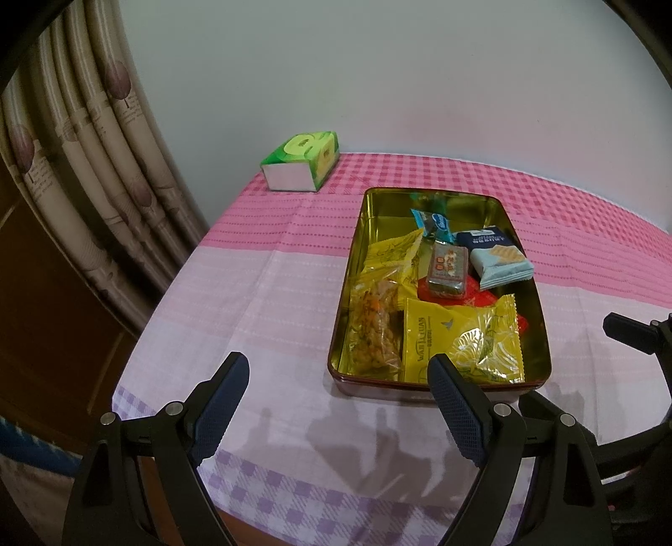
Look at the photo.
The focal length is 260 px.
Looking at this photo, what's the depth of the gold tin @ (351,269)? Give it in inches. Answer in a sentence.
Looking through the camera, the gold tin @ (351,269) is about 9.2 inches away.
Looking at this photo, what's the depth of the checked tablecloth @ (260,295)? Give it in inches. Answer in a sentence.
Looking through the camera, the checked tablecloth @ (260,295) is about 11.3 inches away.
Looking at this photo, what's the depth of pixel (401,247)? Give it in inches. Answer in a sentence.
Looking through the camera, pixel (401,247) is about 10.0 inches away.
